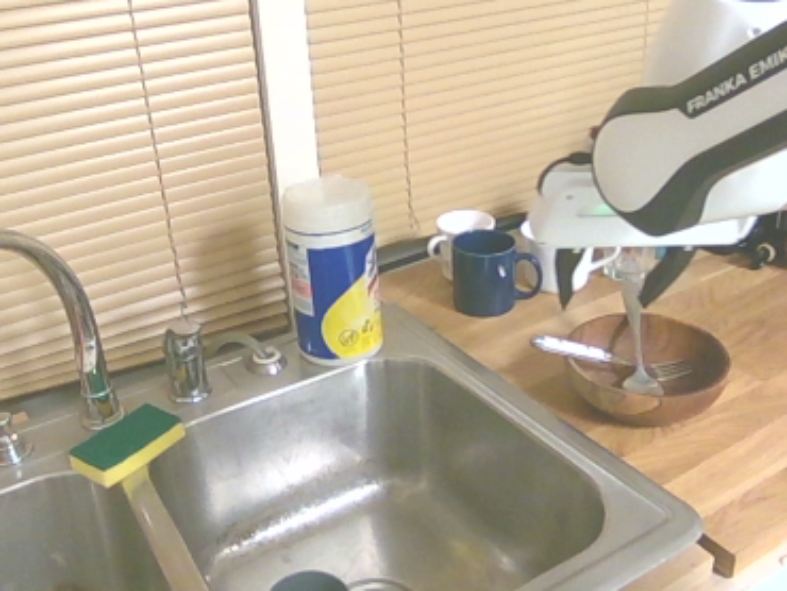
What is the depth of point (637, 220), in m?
0.555
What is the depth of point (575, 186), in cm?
69.5
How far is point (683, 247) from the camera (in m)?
0.768
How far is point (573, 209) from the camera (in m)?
0.712
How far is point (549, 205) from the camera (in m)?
0.708
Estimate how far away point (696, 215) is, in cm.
52.3
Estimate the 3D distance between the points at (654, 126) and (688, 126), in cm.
2.5
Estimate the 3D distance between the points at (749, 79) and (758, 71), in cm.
0.7
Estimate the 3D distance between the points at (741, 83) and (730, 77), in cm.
0.9
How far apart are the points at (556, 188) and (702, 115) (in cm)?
21.3
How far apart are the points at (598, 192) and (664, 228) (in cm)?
16.0
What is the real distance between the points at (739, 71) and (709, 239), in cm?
31.4
